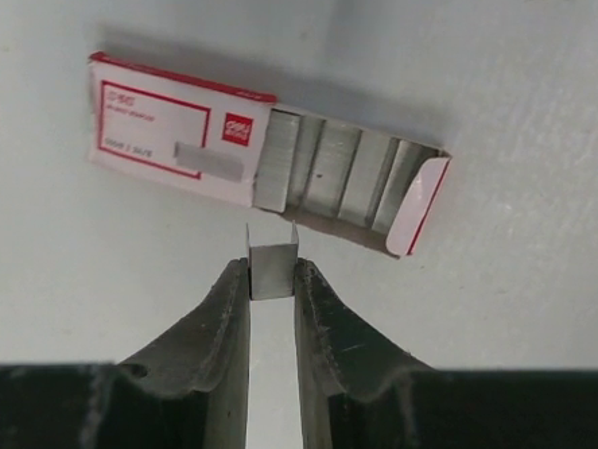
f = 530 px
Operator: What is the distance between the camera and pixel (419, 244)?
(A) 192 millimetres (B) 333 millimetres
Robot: (A)
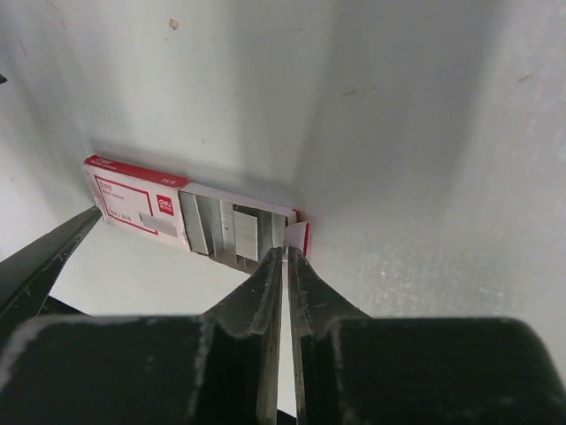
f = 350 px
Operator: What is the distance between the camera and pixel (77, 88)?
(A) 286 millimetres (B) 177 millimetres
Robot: (B)
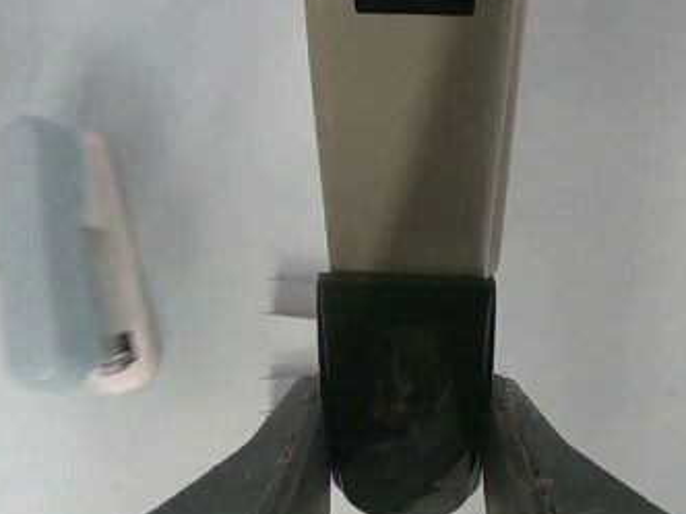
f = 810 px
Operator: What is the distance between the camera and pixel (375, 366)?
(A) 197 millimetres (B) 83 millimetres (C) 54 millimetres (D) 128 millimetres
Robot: (D)
